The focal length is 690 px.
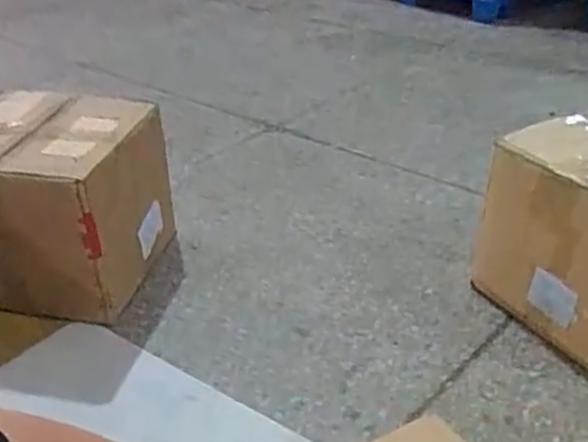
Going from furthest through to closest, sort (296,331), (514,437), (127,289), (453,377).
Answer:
(127,289), (296,331), (453,377), (514,437)

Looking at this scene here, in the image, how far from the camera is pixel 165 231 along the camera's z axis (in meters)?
1.678

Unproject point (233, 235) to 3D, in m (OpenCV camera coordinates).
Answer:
(-0.159, 0.038, 1.802)

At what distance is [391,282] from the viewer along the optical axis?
1.588 meters

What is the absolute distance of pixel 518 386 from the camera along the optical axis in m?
1.247

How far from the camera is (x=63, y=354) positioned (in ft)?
4.628

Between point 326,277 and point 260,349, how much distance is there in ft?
1.005

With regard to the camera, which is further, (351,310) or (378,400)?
(351,310)

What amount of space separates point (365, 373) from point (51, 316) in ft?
2.241

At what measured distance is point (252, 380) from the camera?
50.02 inches

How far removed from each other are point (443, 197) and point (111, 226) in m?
0.957

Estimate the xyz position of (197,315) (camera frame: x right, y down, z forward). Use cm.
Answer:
(-20.9, 20.3, 147.7)

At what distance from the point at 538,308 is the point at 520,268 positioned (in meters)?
0.089

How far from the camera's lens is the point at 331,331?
4.691 feet

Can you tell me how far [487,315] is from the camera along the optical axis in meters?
1.438

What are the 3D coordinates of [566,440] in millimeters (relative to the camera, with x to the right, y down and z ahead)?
(444, 358, 1126)

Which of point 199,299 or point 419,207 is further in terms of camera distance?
point 419,207

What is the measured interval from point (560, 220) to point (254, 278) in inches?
26.55

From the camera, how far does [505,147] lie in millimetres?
1295

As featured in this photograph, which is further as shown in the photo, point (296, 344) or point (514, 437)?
point (296, 344)

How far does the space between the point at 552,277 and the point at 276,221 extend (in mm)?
768

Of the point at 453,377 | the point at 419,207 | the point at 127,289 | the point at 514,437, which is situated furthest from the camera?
the point at 419,207

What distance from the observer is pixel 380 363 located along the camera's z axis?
1317 millimetres
